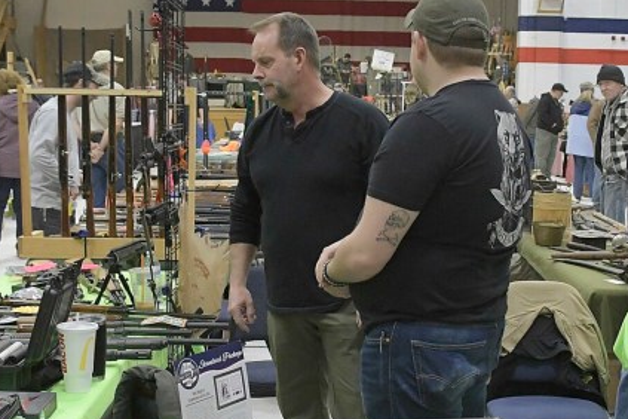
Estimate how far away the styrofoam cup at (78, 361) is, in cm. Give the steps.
Opposite edges: (78, 320), (78, 393)
Physical span ≈ 20.9 cm
Apparent span = 393 - 320 = 73 px
Focal length ≈ 950 px
Distance = focal length * physical span / apparent span = 950 * 20.9 / 73 = 272.0 cm
